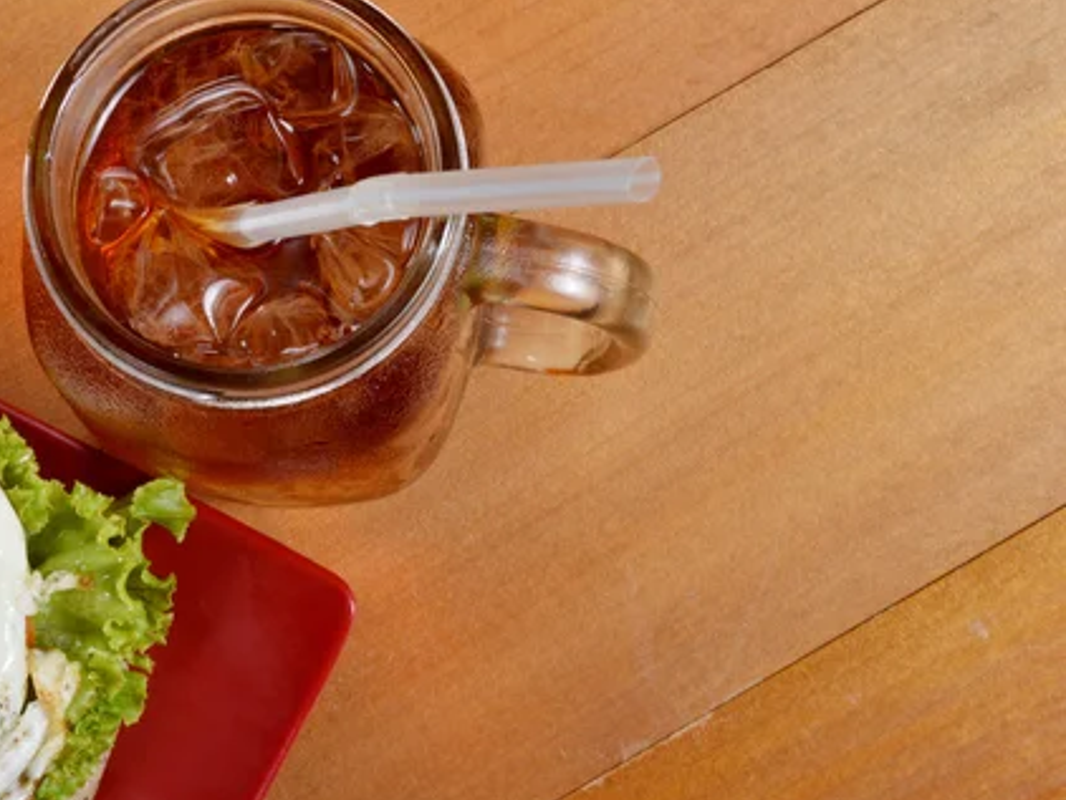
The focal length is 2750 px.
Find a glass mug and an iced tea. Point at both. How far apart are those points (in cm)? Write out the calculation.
Glass mug: at (382, 359), depth ≈ 46.6 cm
Iced tea: at (241, 160), depth ≈ 49.1 cm
Difference across the image ≈ 4.4 cm
Depth difference = 49.1 - 46.6 = 2.5 cm
Total distance = √(difference across the image² + depth difference²) = √(4.4² + 2.5²) = 5.1 cm
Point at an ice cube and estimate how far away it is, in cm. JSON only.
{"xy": [221, 147], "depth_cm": 49.0}
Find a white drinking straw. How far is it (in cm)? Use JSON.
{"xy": [435, 200], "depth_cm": 44.8}
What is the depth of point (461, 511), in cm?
58.7
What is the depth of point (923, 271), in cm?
59.3
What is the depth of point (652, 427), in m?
0.589
